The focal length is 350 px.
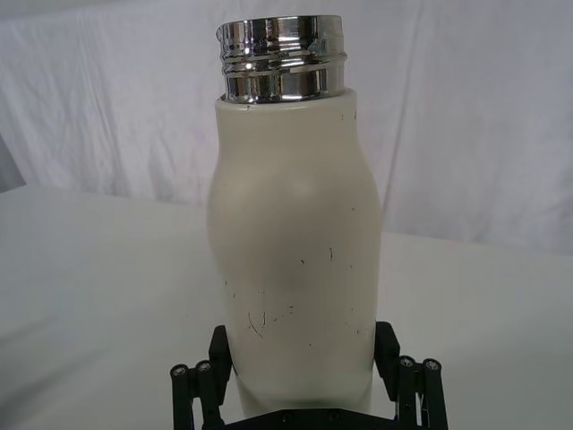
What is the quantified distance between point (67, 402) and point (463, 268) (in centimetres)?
38.1

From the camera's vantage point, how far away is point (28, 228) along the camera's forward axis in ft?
1.809

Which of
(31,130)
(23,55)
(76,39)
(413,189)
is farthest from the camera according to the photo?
(31,130)

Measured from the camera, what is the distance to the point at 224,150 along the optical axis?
0.118 meters

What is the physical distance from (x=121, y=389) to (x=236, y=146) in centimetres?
24.1

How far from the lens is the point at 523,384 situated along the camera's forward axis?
0.246 m

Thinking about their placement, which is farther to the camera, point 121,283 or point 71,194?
point 71,194

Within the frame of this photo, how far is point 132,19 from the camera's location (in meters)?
0.540

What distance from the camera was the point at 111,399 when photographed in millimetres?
258

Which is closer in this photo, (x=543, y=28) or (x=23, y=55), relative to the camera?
(x=543, y=28)

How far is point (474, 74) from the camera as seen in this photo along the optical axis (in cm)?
39.3

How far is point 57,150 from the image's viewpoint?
727 millimetres

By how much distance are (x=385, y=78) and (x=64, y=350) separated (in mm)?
441

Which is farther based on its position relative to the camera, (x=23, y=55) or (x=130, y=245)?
(x=23, y=55)

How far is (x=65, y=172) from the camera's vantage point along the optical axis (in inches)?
29.35

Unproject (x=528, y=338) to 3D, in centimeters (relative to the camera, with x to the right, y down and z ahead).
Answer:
(19.4, 9.6, 28.4)

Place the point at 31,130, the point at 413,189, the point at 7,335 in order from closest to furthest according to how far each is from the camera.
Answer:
the point at 7,335 < the point at 413,189 < the point at 31,130

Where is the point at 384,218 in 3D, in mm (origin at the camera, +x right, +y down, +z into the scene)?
(135, -4, 502)

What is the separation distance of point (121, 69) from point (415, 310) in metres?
0.579

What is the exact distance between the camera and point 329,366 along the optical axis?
0.140 metres

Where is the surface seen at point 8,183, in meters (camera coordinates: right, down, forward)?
(-0.686, -0.091, 0.851)

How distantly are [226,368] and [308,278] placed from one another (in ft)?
0.219

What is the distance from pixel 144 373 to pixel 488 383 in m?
0.258
